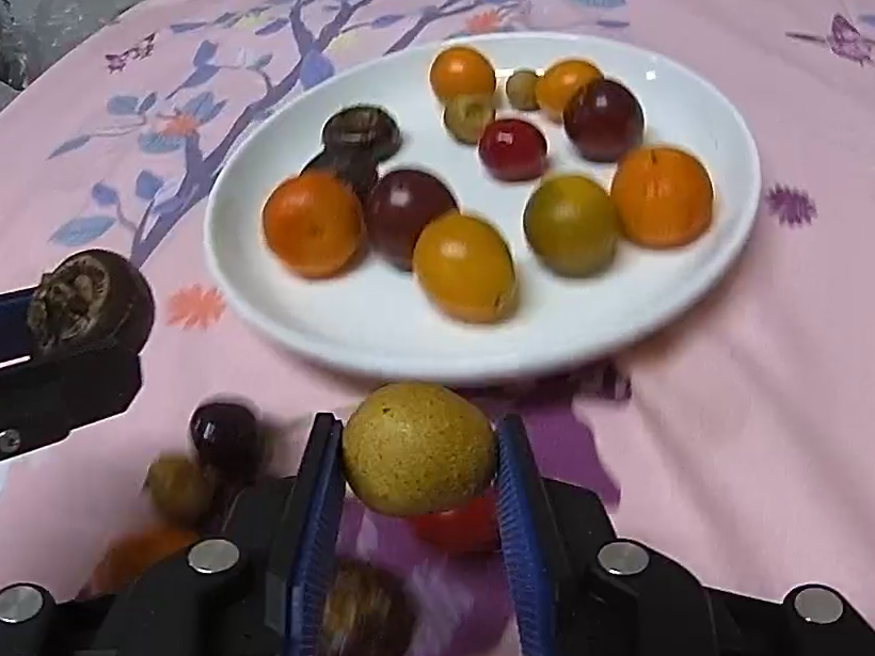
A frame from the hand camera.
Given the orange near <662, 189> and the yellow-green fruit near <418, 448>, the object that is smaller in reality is the yellow-green fruit.
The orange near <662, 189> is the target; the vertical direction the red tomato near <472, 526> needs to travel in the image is up.
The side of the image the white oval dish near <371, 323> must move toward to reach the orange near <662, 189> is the right.
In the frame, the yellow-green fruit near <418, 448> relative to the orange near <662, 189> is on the left.
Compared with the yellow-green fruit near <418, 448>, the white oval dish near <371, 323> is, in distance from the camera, farther.
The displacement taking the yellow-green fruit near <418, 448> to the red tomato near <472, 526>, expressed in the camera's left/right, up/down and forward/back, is 1.5 cm to the right, 4.6 cm down and 7.5 cm forward.
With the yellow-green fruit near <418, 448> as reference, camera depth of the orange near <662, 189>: farther.
